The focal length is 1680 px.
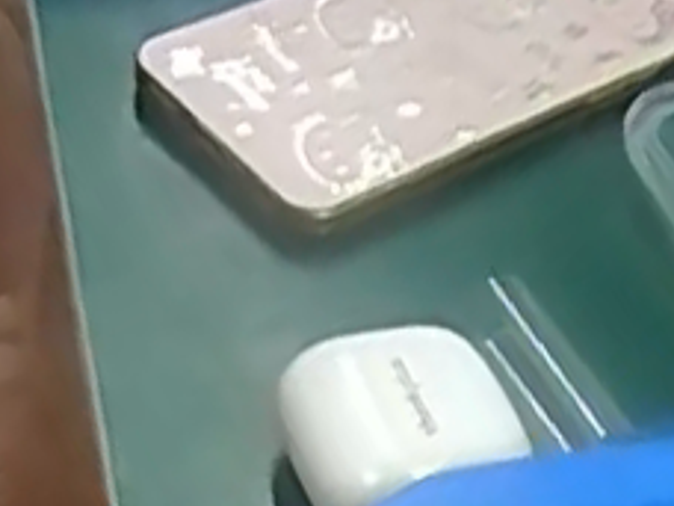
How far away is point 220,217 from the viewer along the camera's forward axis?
395 mm

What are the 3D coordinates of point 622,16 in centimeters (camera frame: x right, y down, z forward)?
(7.6, -6.4, 44.7)

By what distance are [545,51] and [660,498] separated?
0.163 meters

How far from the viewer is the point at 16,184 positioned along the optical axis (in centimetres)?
87.1

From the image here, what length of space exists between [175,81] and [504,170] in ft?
0.275

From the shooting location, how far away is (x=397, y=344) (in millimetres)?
336

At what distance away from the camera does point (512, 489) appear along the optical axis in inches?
11.74

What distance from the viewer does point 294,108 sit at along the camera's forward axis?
0.413 metres

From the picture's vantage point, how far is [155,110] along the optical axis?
0.421 m

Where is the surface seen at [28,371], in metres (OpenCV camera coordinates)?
(-0.154, 0.059, 0.862)

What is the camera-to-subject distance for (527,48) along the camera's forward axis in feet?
1.426

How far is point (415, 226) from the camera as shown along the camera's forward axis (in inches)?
15.80

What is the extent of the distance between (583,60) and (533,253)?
5.8 cm

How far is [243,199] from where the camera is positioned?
0.394 meters

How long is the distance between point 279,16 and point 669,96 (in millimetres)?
103

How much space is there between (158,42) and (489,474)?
170mm

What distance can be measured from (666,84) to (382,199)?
0.082 m

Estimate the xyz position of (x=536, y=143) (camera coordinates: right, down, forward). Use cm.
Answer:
(5.0, -2.7, 41.7)
